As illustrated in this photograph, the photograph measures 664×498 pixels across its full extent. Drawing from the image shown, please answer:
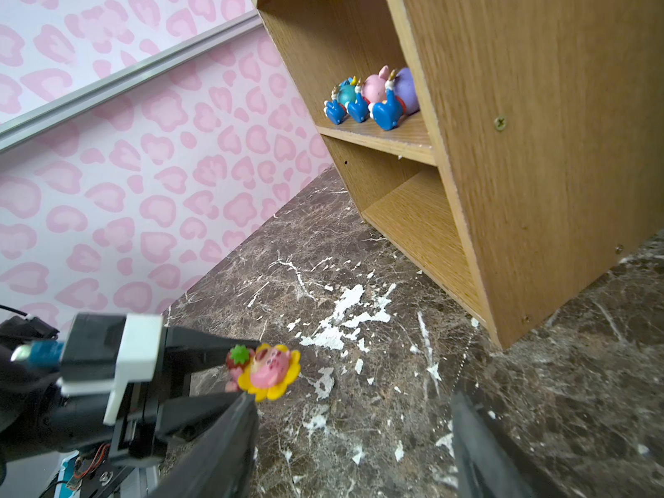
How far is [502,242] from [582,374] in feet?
0.35

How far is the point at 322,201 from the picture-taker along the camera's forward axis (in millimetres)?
683

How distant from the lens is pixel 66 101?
1.815 feet

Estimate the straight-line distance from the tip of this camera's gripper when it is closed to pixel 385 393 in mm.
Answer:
175

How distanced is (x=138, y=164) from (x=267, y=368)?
61.6 cm

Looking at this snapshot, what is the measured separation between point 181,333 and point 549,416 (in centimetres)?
29.6

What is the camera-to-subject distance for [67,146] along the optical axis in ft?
1.95

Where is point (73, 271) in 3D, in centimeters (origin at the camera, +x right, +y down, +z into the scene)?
(-53.5, 4.4, 62.4)

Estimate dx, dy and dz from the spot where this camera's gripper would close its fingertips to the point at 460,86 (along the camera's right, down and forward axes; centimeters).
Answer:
(5.3, -12.3, 3.4)

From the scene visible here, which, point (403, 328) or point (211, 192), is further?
point (211, 192)

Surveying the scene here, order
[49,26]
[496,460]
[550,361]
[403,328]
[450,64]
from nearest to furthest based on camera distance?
[496,460] → [450,64] → [550,361] → [403,328] → [49,26]

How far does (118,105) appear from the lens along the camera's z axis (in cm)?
62.5

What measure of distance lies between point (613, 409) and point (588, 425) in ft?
0.06

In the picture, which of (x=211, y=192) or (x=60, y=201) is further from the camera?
(x=211, y=192)

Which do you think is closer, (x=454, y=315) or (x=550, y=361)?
(x=550, y=361)

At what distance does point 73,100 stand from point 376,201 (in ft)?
1.96

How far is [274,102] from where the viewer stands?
804mm

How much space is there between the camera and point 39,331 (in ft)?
0.94

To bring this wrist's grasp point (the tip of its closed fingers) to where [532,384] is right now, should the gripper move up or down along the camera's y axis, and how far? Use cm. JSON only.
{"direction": "down", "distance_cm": 4.2}

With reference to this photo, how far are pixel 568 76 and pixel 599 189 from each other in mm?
85

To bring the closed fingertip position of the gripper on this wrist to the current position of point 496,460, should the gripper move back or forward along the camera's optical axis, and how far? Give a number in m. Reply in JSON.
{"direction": "back", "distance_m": 0.031}

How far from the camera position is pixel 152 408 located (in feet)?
0.73

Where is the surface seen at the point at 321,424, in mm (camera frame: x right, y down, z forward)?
(-9, 153, 260)

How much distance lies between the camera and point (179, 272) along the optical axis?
28.82 inches

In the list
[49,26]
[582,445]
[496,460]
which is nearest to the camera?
[496,460]

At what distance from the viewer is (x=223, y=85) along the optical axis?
2.394 feet

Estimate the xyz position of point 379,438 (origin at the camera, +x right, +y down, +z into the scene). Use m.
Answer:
(0.039, 0.144, 0.225)
